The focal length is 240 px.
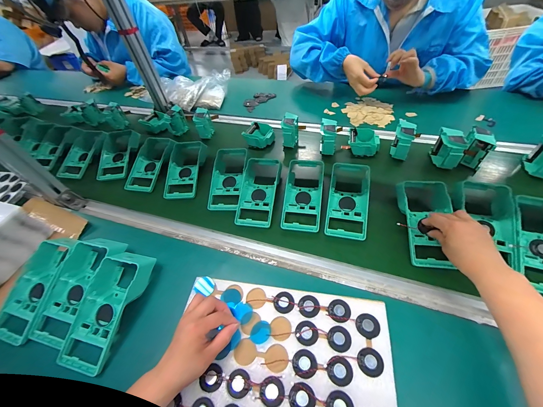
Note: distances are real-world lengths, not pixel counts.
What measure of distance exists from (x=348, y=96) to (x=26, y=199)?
113.0cm

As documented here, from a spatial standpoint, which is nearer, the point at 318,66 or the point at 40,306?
the point at 40,306

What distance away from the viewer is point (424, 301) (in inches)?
15.18

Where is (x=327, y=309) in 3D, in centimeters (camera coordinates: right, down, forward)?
(9.0, 17.0, 38.2)

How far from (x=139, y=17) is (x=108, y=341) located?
1.241 metres

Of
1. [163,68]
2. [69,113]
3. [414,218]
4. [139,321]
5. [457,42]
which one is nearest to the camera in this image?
[139,321]

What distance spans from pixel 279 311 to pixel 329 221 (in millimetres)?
203

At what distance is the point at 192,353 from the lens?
1.005 feet

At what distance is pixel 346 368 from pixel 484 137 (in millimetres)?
561

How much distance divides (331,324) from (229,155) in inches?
19.10

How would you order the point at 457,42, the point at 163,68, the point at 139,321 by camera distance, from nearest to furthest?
the point at 139,321
the point at 457,42
the point at 163,68

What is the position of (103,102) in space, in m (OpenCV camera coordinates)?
(-0.699, -0.423, 0.986)

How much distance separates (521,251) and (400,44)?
700mm

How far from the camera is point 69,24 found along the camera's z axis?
3.235ft

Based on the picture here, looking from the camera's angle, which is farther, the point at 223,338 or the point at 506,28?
the point at 506,28

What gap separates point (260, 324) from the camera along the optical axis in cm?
37.8

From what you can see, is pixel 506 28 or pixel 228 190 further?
pixel 506 28

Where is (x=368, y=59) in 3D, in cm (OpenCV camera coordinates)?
(33.5, -49.9, 81.7)

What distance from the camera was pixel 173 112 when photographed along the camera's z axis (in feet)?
2.430

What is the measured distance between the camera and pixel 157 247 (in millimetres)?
502

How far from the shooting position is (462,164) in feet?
1.892

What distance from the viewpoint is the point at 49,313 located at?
42.3 centimetres

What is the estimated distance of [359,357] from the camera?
33.5 centimetres
